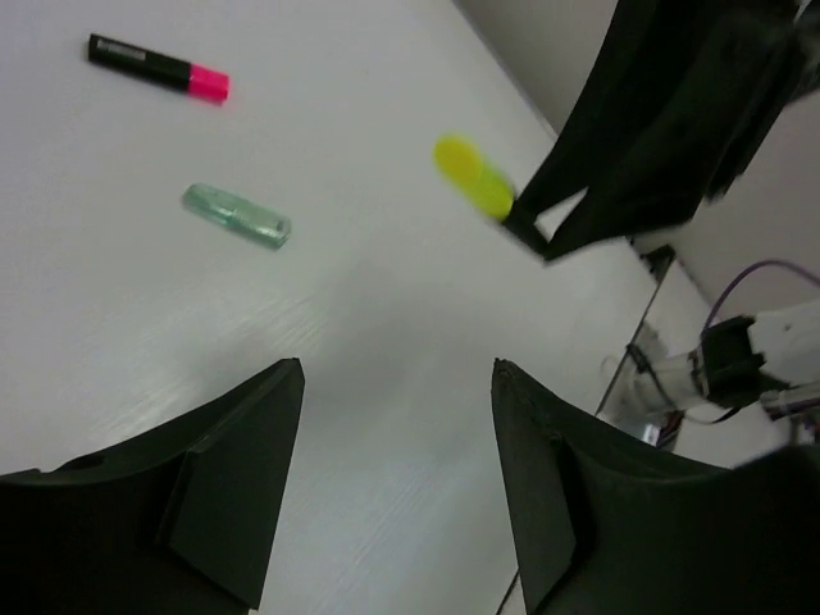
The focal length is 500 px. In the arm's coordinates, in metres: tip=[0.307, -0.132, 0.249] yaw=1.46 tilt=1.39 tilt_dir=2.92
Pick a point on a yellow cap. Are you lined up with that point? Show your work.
Yellow cap: at (456, 156)
Where the gripper would land if it went straight down: (215, 483)
Gap right in the image ≈ 0.015 m
Gap up in the image ≈ 0.078 m
Image right, in the arm's axes = (cos(yaw), sin(yaw)) = (cos(1.46), sin(1.46)) = (0.111, 0.994)
Image up, in the arm's axes = (-sin(yaw), cos(yaw)) = (-0.994, 0.111)
Move = gap right × image right + gap up × image up = 0.015 × (0.111, 0.994) + 0.078 × (-0.994, 0.111) = (-0.076, 0.024) m
Goal = tip + move = (0.307, -0.132) + (-0.076, 0.024) = (0.231, -0.108) m
Length of the move = √((-0.076)² + 0.024²) = 0.080 m
Lined up (within 0.02 m)? 0.080 ≥ 0.02, so no
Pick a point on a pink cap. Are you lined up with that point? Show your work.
Pink cap: at (209, 83)
Where the gripper would land if it went straight down: (215, 483)
Gap right in the image ≈ -0.068 m
Gap up in the image ≈ 0.317 m
Image right, in the arm's axes = (cos(yaw), sin(yaw)) = (cos(1.46), sin(1.46)) = (0.111, 0.994)
Image up, in the arm's axes = (-sin(yaw), cos(yaw)) = (-0.994, 0.111)
Move = gap right × image right + gap up × image up = -0.068 × (0.111, 0.994) + 0.317 × (-0.994, 0.111) = (-0.323, -0.032) m
Goal = tip + move = (0.307, -0.132) + (-0.323, -0.032) = (-0.016, -0.164) m
Length of the move = √((-0.323)² + (-0.032)²) = 0.325 m
Lined up (within 0.02 m)? 0.325 ≥ 0.02, so no
